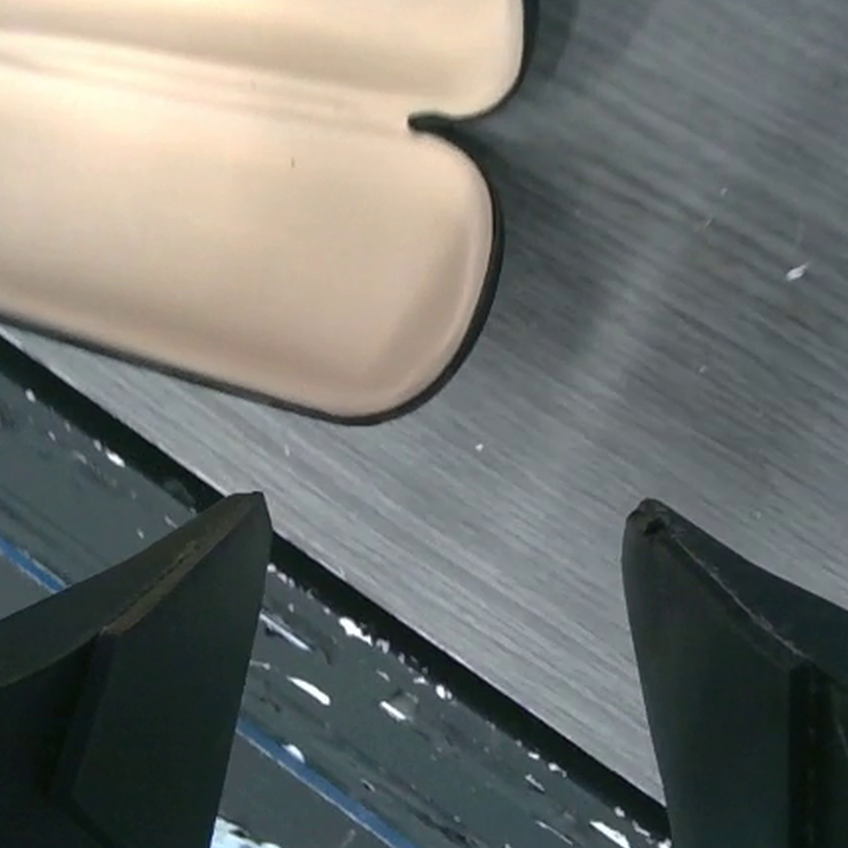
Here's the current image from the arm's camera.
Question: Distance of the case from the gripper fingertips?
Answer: 9.7 cm.

